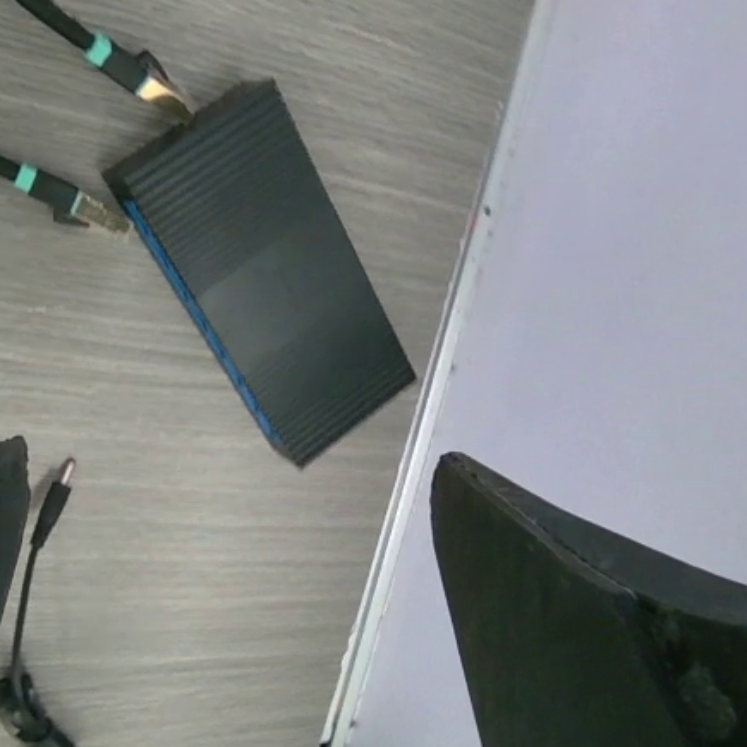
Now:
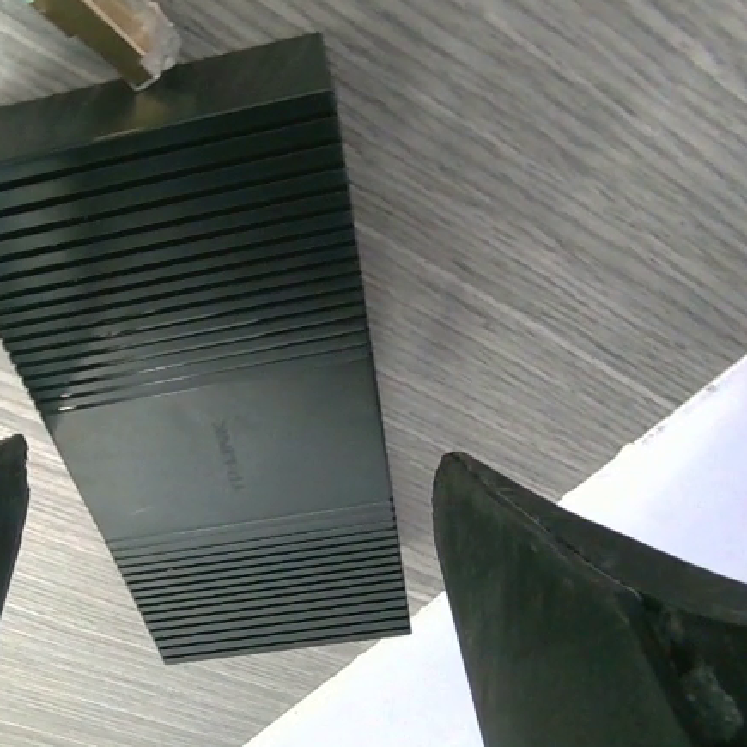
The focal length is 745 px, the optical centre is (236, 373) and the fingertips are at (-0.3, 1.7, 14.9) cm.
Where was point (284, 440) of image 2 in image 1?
[310, 267]
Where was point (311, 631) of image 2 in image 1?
[369, 401]
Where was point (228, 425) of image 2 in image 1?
[281, 269]
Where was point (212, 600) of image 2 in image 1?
[309, 401]
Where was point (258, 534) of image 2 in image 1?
[317, 338]
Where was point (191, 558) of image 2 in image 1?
[289, 371]
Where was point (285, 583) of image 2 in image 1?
[341, 370]
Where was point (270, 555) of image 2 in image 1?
[327, 352]
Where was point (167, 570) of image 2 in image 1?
[280, 387]
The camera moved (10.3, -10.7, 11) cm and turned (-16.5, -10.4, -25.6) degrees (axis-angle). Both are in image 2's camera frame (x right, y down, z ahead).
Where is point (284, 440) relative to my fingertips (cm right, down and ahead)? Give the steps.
Match in image 1: (310, 267)
Lens distortion: small
Corrected for the turn = (310, 267) rotated by (16.5, 10.4, 25.6) degrees = (554, 112)
Disparity in y = 112 − 440 = -328 px
Pixels from centre = 112 − 373 = -261 px
Depth = (focal length × move down − pixels from centre × move ahead) ÷ disparity = (745 × (-10.7) − (-261) × 11) ÷ (-328) = (-7971.5 − (-2871)) ÷ (-328) = -5100.5 ÷ (-328) = 15.6 cm
Right of the camera = (x − centre x) × depth ÷ focal length = (284 − 236) × 15.6 ÷ 745 = 1.0 cm
Down from the camera = (y − centre y) × depth ÷ focal length = (440 − 373) × 15.6 ÷ 745 = 1.4 cm
Offset = (right, down, depth) − fingertips = (1.0, 1.4, 15.6) − (-0.3, 1.7, 14.9) = (1.3, -0.3, 0.7) cm
Between the fingers? maybe
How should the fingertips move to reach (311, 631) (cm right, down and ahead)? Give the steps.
Match in image 1: (369, 401)
Lens distortion: small
Corrected for the turn = (369, 401) rotated by (16.5, 10.4, 25.6) degrees = (537, 277)
Disparity in y = 277 − 631 = -354 px
Pixels from centre = 277 − 373 = -96 px
Depth = (focal length × move down − pixels from centre × move ahead) ÷ disparity = (745 × (-10.7) − (-96) × 11) ÷ (-354) = (-7971.5 − (-1056)) ÷ (-354) = -6915.5 ÷ (-354) = 19.5 cm
Right of the camera = (x − centre x) × depth ÷ focal length = (311 − 236) × 19.5 ÷ 745 = 2.0 cm
Down from the camera = (y − centre y) × depth ÷ focal length = (631 − 373) × 19.5 ÷ 745 = 6.8 cm
Offset = (right, down, depth) − fingertips = (2.0, 6.8, 19.5) − (-0.3, 1.7, 14.9) = (2.3, 5.1, 4.6) cm
Between the fingers? no
